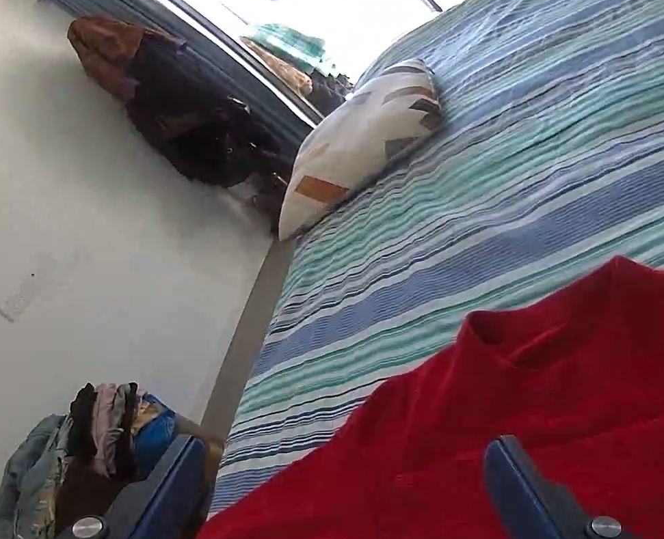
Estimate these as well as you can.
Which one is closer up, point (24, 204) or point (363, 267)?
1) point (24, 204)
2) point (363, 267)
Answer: 2)
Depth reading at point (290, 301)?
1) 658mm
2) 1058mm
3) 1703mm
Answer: 1)
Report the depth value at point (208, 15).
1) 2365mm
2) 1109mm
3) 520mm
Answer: 1)
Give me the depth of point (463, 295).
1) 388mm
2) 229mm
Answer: 1)
